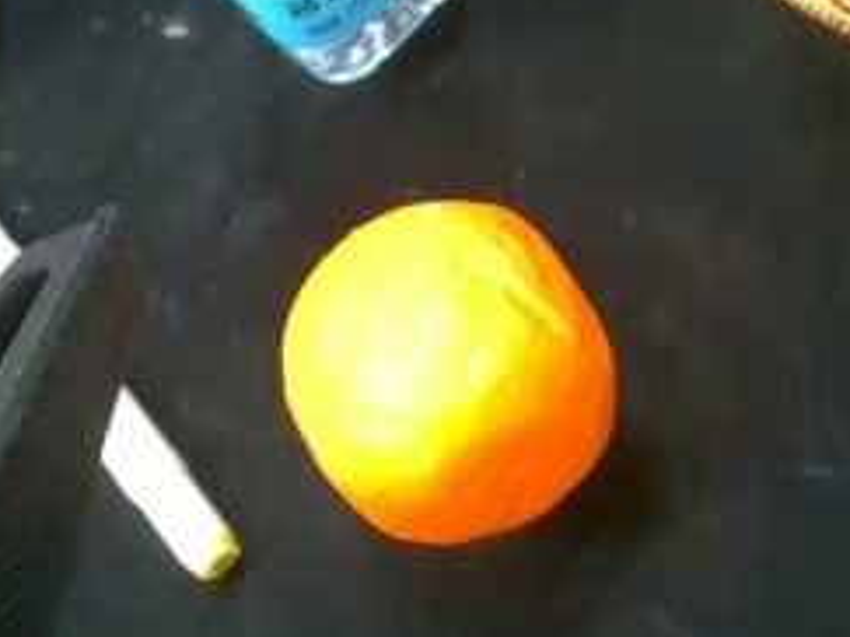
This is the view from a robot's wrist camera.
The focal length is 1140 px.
I'm curious how wide the orange at (449, 369) is.
A. 136 mm
B. 34 mm
C. 68 mm
=> C.
Work out how far the orange at (449, 369) is from the camera's viewpoint.
A. 111 mm
B. 460 mm
C. 55 mm
D. 226 mm
=> D.
